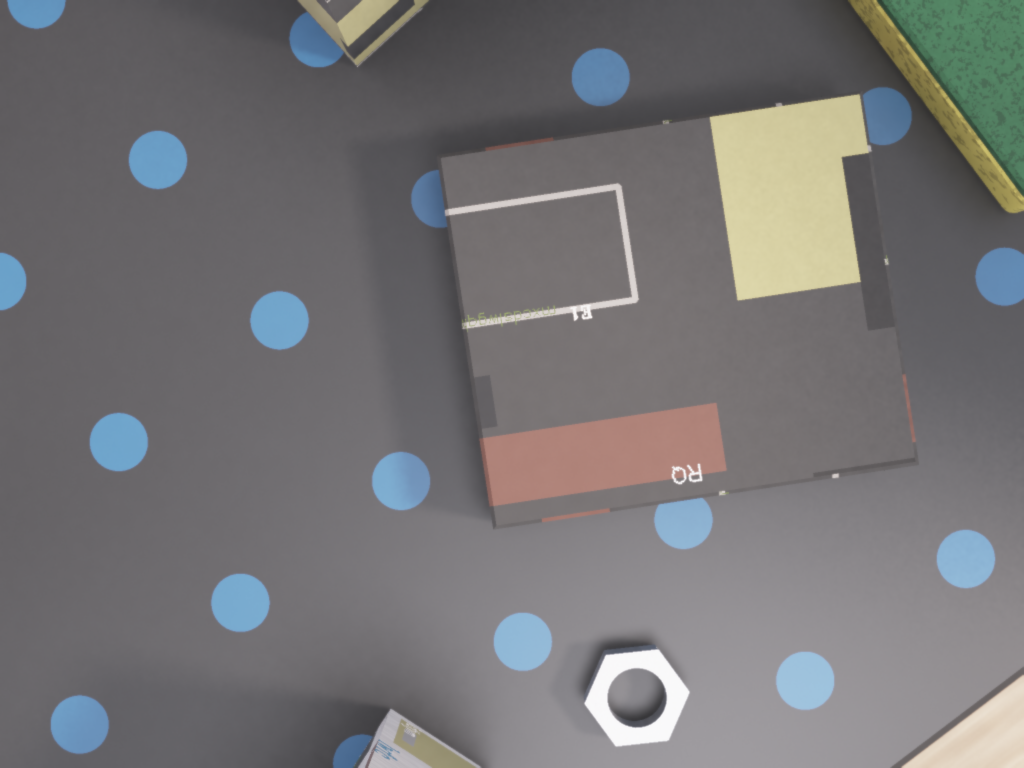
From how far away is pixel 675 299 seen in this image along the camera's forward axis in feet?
1.43

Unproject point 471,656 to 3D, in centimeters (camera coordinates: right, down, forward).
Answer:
(-0.9, 5.9, 46.2)

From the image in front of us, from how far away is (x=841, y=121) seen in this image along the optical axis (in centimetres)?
43.6

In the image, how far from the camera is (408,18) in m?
0.46

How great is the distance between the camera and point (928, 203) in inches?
18.21

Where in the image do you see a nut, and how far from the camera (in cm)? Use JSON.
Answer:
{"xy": [649, 725], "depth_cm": 45.2}

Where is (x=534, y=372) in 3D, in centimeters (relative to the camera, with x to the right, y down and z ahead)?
(0.5, -0.2, 43.6)

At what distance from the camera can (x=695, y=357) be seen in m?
0.44

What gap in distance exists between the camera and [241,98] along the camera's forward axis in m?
0.46

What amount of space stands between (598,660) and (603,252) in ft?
0.30

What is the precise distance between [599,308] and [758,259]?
3.4 cm

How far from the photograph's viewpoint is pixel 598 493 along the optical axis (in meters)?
0.44

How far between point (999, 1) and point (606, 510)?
13.2 cm

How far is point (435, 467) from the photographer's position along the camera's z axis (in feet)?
1.52
